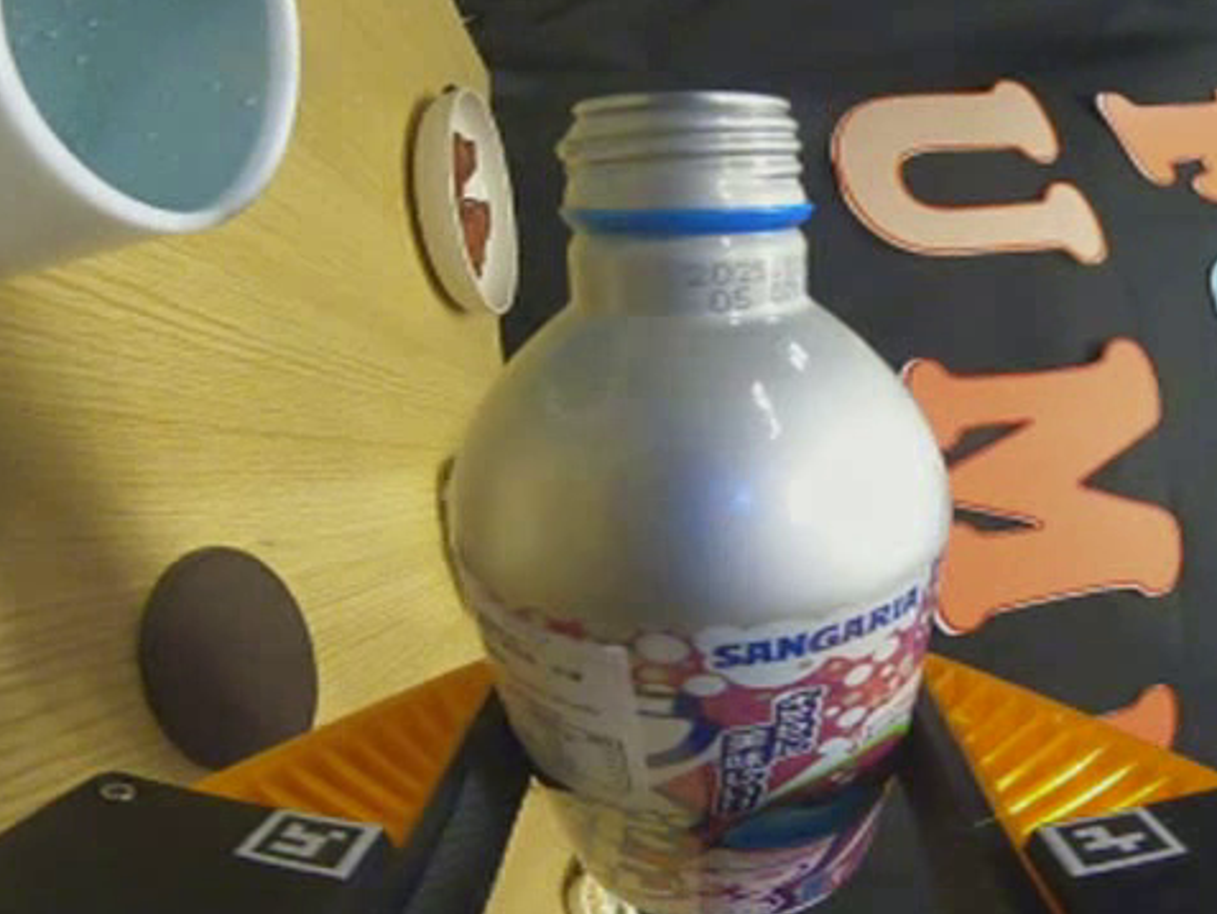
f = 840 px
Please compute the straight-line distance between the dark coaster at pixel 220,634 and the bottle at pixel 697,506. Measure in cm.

About 24.3 cm, straight-line.

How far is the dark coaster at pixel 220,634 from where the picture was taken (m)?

Somewhere near 0.243 m.

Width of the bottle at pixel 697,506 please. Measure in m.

roughly 0.060 m

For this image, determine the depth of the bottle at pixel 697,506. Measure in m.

Roughly 0.087 m from the viewpoint.

